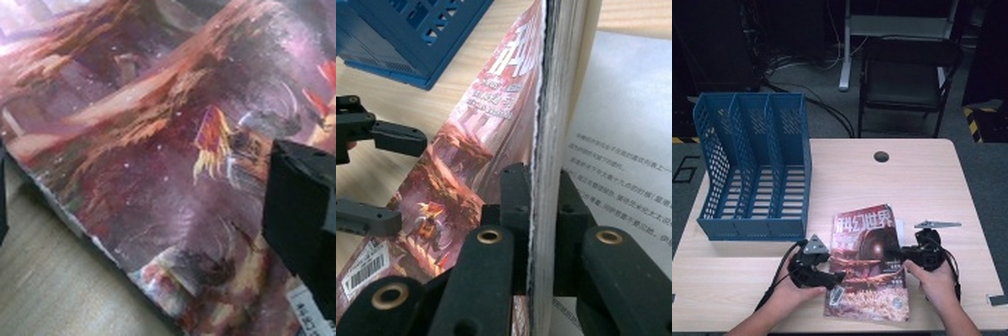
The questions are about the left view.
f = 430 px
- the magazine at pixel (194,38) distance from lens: 13 cm
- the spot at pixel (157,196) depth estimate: 11 cm
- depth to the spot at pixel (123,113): 11 cm
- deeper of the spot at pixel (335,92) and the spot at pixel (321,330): the spot at pixel (335,92)
